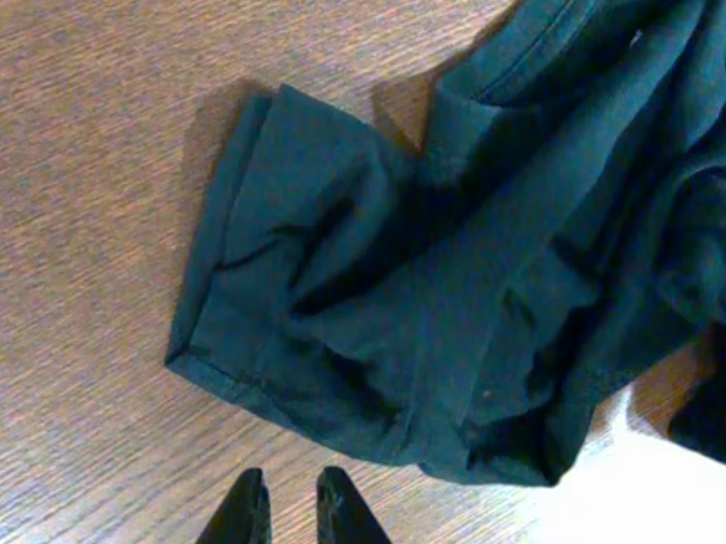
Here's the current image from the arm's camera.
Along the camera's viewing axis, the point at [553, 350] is 22.2 centimetres out.
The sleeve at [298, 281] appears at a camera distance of 18.6 centimetres.
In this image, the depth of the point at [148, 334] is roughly 17.8 centimetres.
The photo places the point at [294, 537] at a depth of 20.8 centimetres.
